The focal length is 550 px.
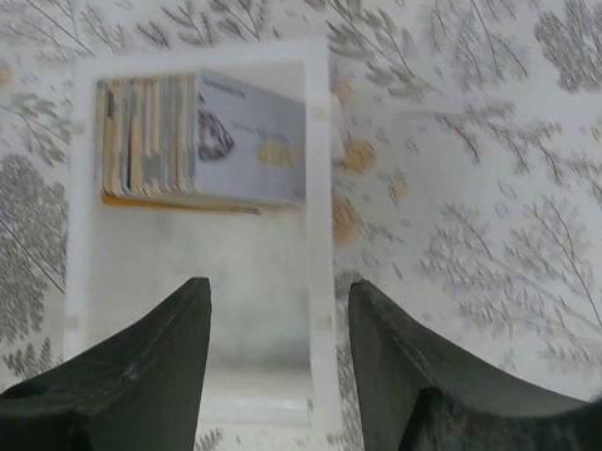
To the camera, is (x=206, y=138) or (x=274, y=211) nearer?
(x=206, y=138)

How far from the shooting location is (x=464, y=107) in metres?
0.300

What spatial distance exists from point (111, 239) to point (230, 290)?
0.262 ft

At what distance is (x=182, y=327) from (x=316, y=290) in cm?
12.4

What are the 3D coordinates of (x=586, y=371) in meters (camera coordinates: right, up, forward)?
(0.144, -0.074, 0.279)

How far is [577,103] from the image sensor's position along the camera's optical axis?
0.292 metres

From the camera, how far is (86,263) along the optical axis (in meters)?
0.240

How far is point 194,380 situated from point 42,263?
9.68 inches

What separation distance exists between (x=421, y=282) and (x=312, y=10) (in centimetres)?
16.8

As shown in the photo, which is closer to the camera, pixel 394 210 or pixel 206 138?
pixel 206 138

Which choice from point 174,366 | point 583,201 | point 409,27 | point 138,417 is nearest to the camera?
point 138,417

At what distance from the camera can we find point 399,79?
30.6 centimetres

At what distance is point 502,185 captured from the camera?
0.962 ft

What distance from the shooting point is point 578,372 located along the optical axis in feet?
0.916

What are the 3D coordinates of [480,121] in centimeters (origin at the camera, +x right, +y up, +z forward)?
(9.7, 5.7, 29.8)

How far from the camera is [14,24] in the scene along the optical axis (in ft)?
1.135

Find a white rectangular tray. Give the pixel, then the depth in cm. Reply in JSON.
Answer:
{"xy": [323, 230], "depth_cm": 23.2}

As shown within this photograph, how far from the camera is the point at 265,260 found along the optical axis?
307mm
